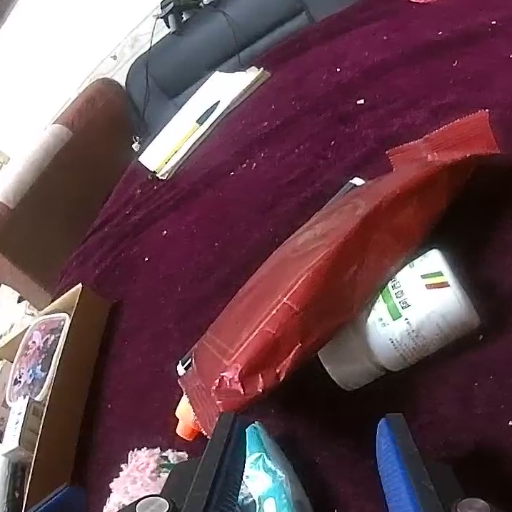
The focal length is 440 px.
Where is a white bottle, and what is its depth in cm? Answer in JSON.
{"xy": [420, 312], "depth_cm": 14.5}
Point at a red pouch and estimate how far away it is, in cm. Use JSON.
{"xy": [324, 273], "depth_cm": 14.8}
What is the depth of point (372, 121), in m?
0.29
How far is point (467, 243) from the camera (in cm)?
18.3
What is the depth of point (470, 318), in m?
0.14
